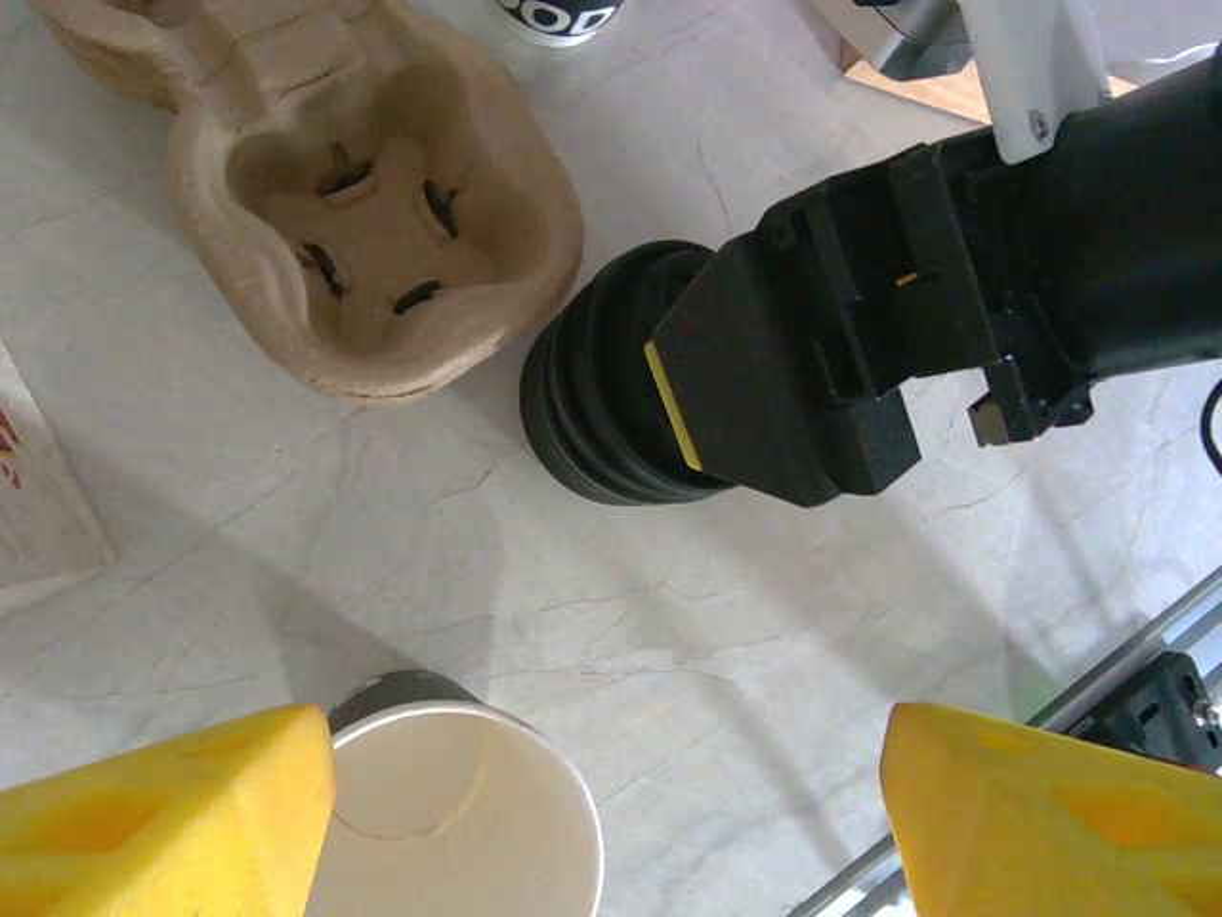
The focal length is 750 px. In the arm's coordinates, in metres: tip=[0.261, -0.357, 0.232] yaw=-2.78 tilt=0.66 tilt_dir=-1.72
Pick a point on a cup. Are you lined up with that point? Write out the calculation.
Cup: at (464, 816)
Spot straight below the gripper: (411, 609)
Error right in the image ≈ 0.021 m
Error up in the image ≈ -0.078 m
Image right, in the arm's axes = (cos(yaw), sin(yaw)) = (cos(-2.78), sin(-2.78)) = (-0.935, -0.354)
Image up, in the arm's axes = (-sin(yaw), cos(yaw)) = (0.354, -0.935)
Move = error right · image right + error up · image up = 0.021 · (-0.935, -0.354) + (-0.078) · (0.354, -0.935) = (-0.047, 0.065) m
Target = tip + move = (0.261, -0.357) + (-0.047, 0.065) = (0.214, -0.292) m
Length of the move = √((-0.047)² + 0.065²) = 0.080 m
Lined up (within 0.02 m)? 0.080 ≥ 0.02, so no
